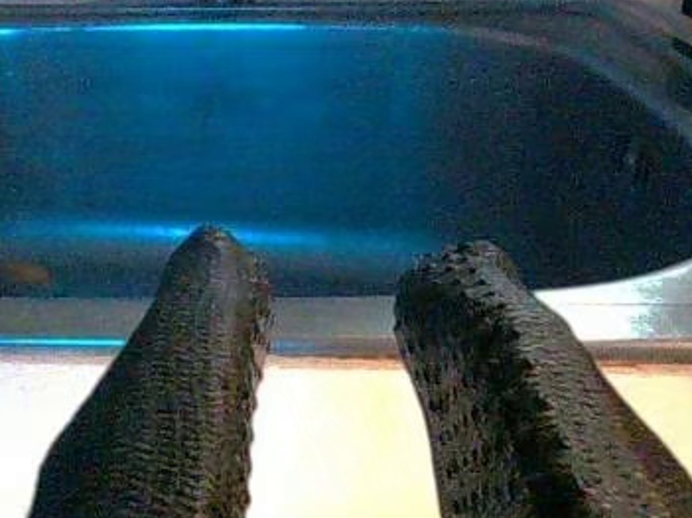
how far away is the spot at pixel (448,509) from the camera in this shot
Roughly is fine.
The scene depth at the spot at pixel (448,509) is 89 millimetres.

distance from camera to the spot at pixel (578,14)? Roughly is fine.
Measured from the camera, the spot at pixel (578,14) is 488 millimetres away.

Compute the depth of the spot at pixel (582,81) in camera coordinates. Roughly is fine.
The spot at pixel (582,81) appears at a camera distance of 420 millimetres.

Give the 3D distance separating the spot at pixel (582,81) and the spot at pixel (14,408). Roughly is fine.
The distance separating the spot at pixel (582,81) and the spot at pixel (14,408) is roughly 346 millimetres.

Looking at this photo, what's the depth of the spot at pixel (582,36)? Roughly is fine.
The camera sees the spot at pixel (582,36) at a depth of 456 millimetres.

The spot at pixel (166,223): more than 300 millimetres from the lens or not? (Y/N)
Y

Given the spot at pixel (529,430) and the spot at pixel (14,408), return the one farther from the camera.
In this photo, of the spot at pixel (529,430) and the spot at pixel (14,408), the more distant one is the spot at pixel (14,408).

